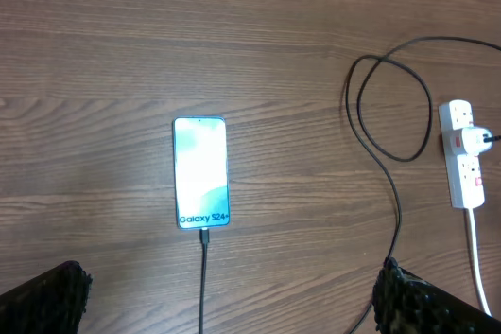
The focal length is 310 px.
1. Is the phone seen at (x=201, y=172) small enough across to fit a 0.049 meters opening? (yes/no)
No.
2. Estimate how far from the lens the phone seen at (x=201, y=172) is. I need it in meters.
About 0.444 meters from the camera.
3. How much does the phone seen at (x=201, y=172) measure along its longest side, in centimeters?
Maybe 15.9 centimeters.
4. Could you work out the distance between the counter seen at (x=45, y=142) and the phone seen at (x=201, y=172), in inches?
Estimated: 8.1 inches.
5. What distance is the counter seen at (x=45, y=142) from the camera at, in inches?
15.4 inches from the camera.
